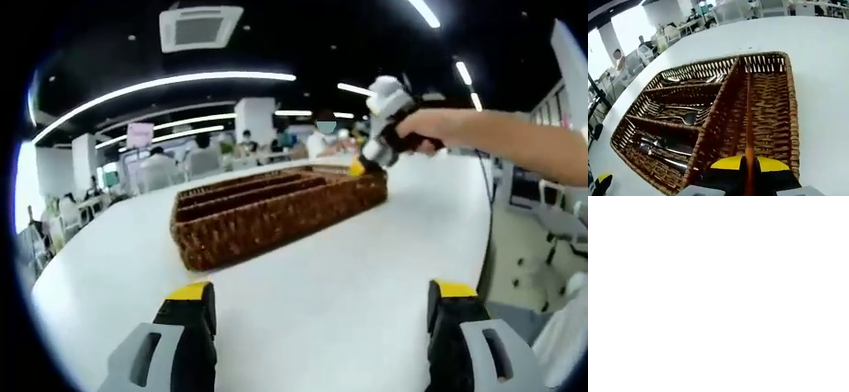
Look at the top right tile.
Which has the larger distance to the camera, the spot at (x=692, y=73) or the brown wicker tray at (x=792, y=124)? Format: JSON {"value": "spot at (x=692, y=73)"}
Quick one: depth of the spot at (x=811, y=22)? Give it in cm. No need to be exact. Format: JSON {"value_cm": 49}
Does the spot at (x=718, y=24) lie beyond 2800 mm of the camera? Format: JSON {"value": false}
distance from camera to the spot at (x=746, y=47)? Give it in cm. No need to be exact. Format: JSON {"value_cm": 40}
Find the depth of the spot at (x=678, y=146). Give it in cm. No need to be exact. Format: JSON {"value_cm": 19}
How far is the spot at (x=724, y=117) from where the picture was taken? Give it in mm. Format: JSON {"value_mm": 181}
